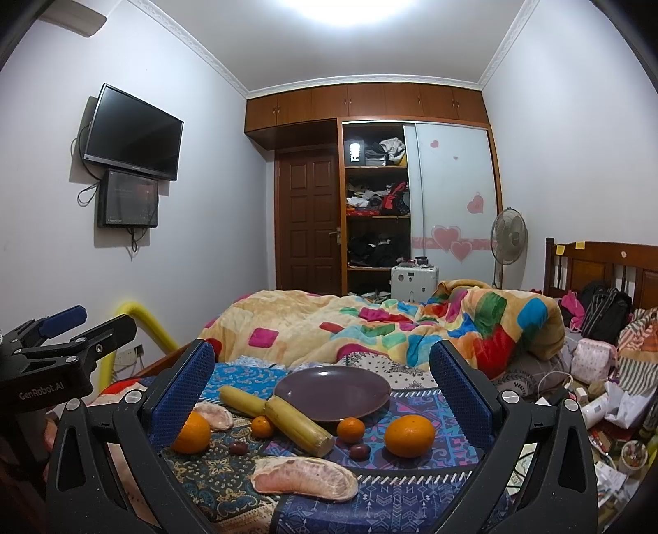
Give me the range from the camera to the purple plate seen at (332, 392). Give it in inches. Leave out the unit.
16.2
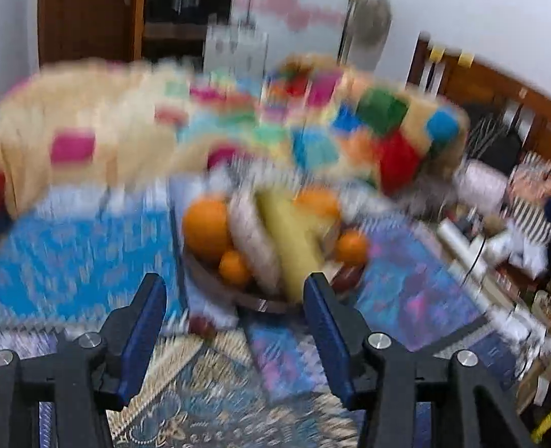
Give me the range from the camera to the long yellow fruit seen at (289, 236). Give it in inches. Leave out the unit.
10.3
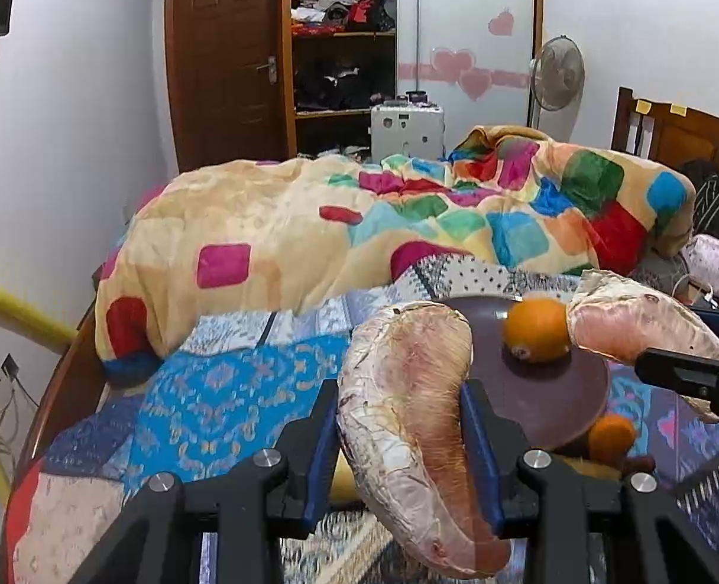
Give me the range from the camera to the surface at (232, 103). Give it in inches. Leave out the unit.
87.3
